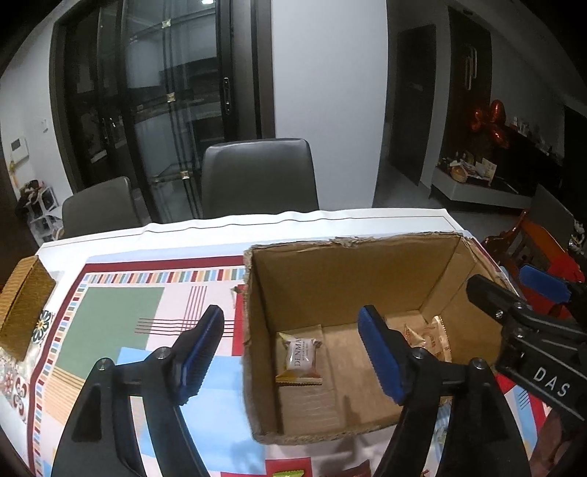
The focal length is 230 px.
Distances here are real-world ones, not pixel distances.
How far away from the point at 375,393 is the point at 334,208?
123.3 centimetres

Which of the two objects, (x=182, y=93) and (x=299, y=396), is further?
(x=182, y=93)

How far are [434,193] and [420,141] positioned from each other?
67.4 centimetres

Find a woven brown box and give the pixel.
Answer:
[22, 300]

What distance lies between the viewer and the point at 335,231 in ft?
1.499

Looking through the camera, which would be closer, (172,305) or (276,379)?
(276,379)

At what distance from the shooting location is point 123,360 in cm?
23.1

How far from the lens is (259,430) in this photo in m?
0.083

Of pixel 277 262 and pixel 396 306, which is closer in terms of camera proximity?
pixel 277 262

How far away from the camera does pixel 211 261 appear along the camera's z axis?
0.396 m

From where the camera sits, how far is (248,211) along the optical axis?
0.738m

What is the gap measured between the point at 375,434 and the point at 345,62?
1.290 meters

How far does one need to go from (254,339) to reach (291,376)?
10.7cm

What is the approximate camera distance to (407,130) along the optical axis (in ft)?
7.825

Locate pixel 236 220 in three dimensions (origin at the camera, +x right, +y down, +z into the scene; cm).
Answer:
(-12.0, -6.4, 49.2)

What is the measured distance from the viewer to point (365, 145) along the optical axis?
1.101 meters

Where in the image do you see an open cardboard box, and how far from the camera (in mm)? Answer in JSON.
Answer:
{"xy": [349, 278], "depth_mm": 217}

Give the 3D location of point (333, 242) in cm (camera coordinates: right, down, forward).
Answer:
(3.6, -0.6, 18.8)

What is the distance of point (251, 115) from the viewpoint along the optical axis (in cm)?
104.6
